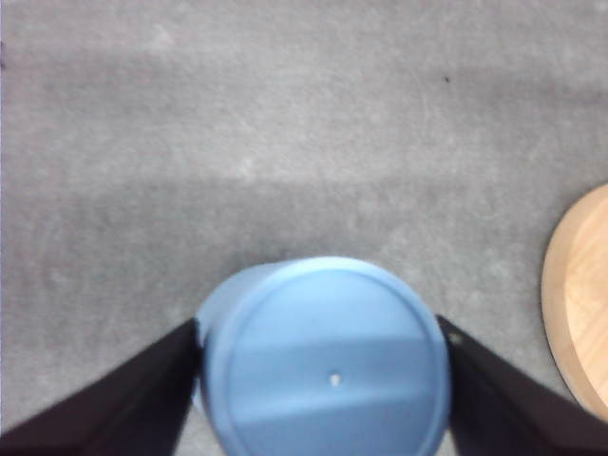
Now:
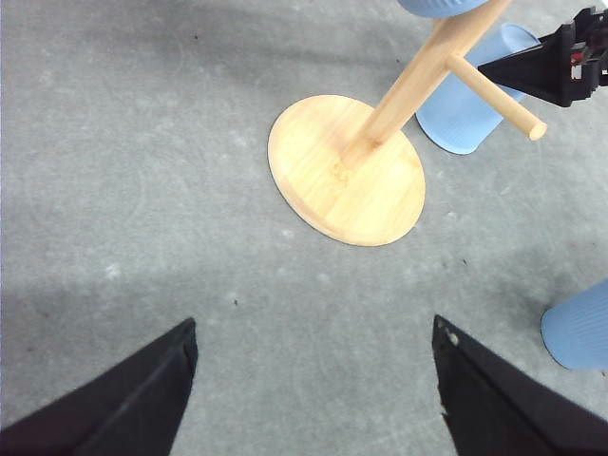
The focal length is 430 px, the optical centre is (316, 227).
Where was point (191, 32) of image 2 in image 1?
[441, 71]
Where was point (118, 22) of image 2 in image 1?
[341, 63]
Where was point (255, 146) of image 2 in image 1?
[522, 277]
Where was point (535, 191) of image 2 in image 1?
out of view
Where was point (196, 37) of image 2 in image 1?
[447, 78]
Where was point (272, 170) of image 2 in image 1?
[547, 324]
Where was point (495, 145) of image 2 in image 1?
out of view
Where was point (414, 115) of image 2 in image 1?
out of view
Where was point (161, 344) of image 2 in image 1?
on the gripper
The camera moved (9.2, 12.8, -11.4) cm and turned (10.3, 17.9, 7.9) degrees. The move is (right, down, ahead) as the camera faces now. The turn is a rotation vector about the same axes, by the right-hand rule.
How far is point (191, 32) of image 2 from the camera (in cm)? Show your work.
In image 1: (441, 71)
Lens distortion: small
Corrected for the turn = (441, 71) rotated by (-10.3, -17.9, -7.9) degrees = (285, 152)
Parallax in y = 152 - 32 = 120 px
Pixels from centre = 152 - 227 = -75 px
Depth = (focal length * move down - pixels from centre * move ahead) / parallax = (430 * 12.8 - (-75) * (-11.4)) / 120 = (5504 - 855) / 120 = 4649 / 120 = 38.7 cm
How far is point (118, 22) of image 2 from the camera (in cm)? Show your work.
In image 1: (341, 63)
Lens distortion: small
Corrected for the turn = (341, 63) rotated by (-10.3, -17.9, -7.9) degrees = (189, 150)
Parallax in y = 150 - 22 = 128 px
Pixels from centre = 150 - 227 = -77 px
Depth = (focal length * move down - pixels from centre * move ahead) / parallax = (430 * 12.8 - (-77) * (-11.4)) / 128 = (5504 - 877.8) / 128 = 4626.2 / 128 = 36.1 cm
